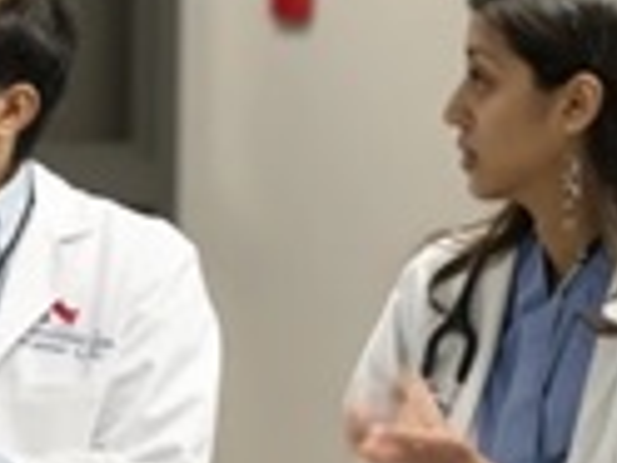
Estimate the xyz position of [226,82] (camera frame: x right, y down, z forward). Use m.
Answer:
(-0.14, -0.25, 7.53)

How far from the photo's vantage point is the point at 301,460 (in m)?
7.48

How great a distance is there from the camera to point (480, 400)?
490 centimetres

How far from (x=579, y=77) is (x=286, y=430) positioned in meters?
2.72

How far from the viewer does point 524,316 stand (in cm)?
488

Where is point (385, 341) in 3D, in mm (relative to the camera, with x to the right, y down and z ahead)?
(86, 123, 5025)

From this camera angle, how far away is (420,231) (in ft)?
23.8

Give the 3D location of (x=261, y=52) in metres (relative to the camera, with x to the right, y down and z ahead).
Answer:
(-0.08, -0.30, 7.48)

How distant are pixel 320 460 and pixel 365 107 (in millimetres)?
602

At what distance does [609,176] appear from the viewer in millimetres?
4852

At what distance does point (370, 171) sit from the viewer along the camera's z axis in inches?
288

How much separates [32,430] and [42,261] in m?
0.21

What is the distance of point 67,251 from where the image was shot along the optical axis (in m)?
5.25

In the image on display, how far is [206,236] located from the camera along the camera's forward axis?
759cm

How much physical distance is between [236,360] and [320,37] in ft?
1.93

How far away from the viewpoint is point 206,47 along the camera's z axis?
756cm
